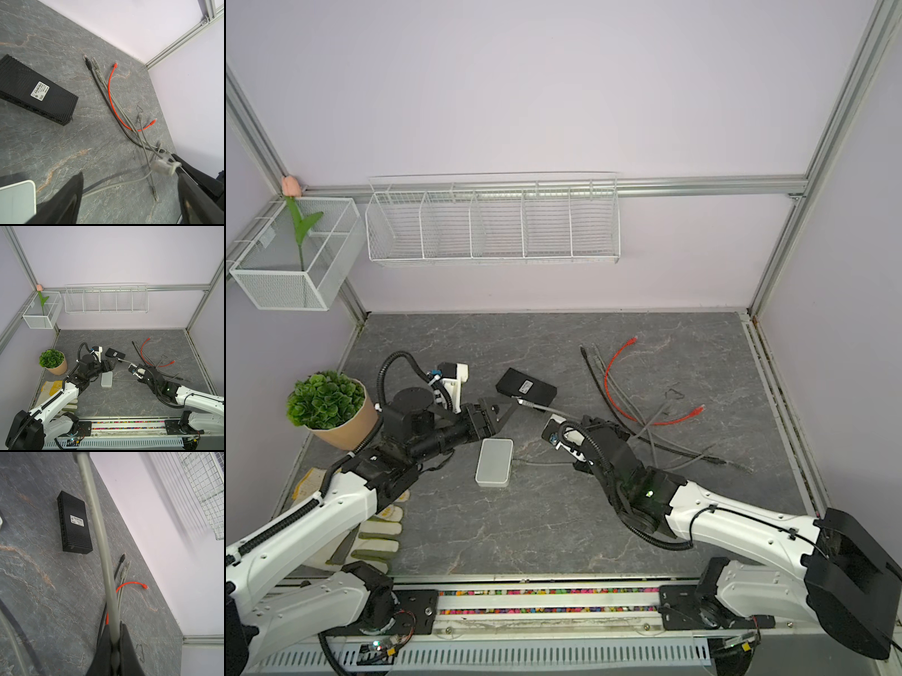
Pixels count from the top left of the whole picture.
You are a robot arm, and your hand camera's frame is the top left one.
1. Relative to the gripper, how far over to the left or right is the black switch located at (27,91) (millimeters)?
left 177 mm
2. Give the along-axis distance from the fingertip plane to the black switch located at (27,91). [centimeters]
approximately 15.8 cm
